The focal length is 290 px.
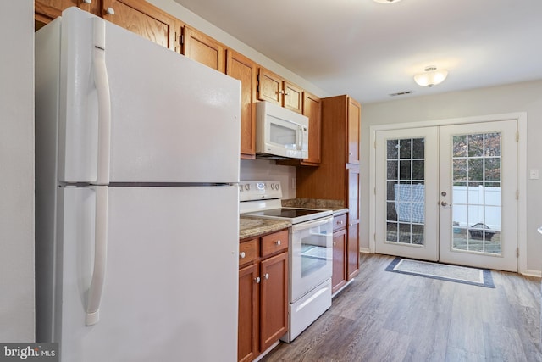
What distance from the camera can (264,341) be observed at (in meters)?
1.90

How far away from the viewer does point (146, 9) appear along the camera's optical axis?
1549 mm

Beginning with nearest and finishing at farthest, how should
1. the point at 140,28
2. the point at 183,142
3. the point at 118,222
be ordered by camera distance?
the point at 118,222 < the point at 183,142 < the point at 140,28

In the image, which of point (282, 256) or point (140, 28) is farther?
point (282, 256)

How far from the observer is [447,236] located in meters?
4.14

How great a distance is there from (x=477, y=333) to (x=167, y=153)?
8.77 feet

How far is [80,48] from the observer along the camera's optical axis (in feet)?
2.82

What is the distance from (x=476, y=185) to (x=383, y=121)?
1.56 meters

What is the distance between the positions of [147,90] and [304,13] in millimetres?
1661

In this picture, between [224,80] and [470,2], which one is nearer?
[224,80]

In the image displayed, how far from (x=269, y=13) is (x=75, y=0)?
1328mm

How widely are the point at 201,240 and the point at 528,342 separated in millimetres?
2554

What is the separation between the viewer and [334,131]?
3.21 metres

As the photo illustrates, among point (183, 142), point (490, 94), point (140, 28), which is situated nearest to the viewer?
point (183, 142)

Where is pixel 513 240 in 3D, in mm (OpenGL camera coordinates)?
(3108, -759, -3760)

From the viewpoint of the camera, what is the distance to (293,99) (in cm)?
284

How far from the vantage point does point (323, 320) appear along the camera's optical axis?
2535mm

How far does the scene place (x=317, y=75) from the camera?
3516 mm

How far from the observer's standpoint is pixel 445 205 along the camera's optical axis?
416cm

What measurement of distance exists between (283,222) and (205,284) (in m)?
0.96

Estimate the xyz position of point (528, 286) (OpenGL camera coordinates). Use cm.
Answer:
(288, -118, -329)

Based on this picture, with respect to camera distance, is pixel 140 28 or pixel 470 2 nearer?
pixel 140 28

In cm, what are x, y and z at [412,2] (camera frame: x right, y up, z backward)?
(99, 124, -204)
